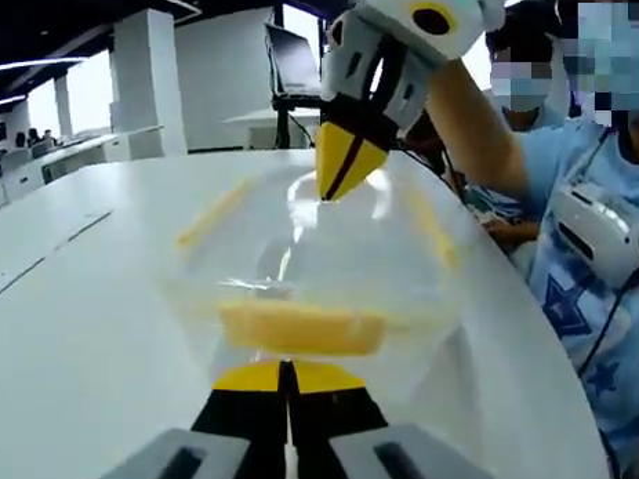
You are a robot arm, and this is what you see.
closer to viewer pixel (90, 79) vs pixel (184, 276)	Pixel (184, 276).
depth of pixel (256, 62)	3.83 metres.
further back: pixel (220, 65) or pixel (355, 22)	Pixel (220, 65).
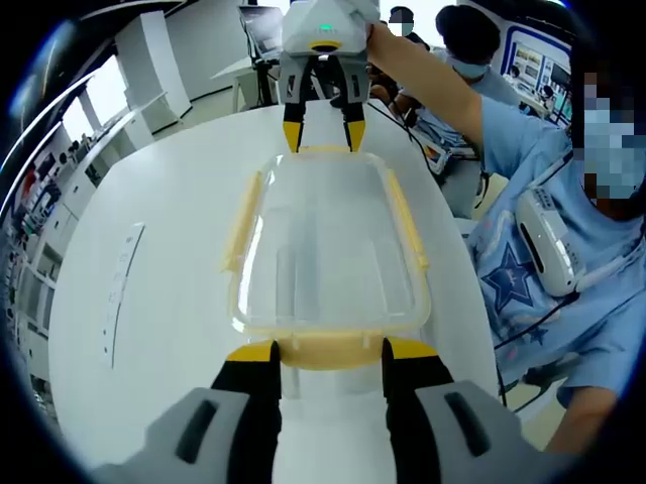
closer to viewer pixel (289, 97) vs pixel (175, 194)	Pixel (289, 97).
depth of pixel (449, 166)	0.66 metres.
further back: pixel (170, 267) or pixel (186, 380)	Pixel (170, 267).
